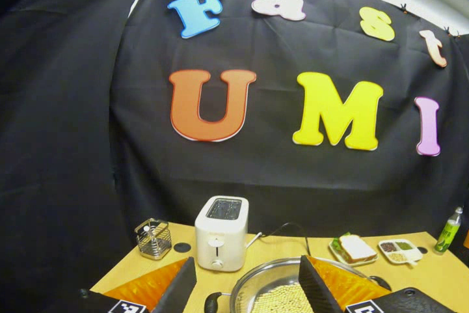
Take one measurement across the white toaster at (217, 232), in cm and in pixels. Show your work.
Actual size ≈ 12.0 cm
Endpoints: (195, 231), (246, 235)
Size in the image = √((246 − 195)² + (235 − 231)²) = 51 px
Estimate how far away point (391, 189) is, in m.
0.77
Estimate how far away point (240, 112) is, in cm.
72.3
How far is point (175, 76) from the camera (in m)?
0.68
